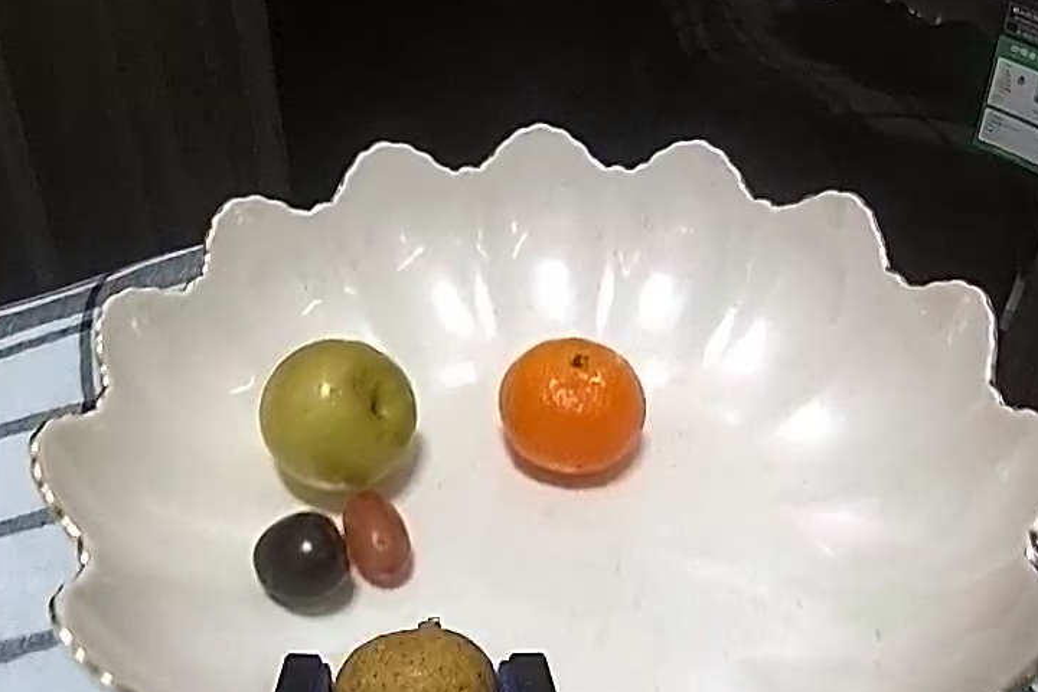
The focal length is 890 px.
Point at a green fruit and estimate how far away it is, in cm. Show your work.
Location: (338, 402)
Edges: (260, 415), (415, 415)
Size in pixels = 415 - 260 = 155 px
Actual size ~ 4.8 cm
Depth = focal length * actual size / size in pixels = 890 * 4.8 / 155 = 27.6 cm
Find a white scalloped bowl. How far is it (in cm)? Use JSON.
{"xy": [802, 584], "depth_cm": 24.7}
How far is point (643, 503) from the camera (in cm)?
27.8
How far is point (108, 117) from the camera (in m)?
0.646
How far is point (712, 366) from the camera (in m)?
0.312
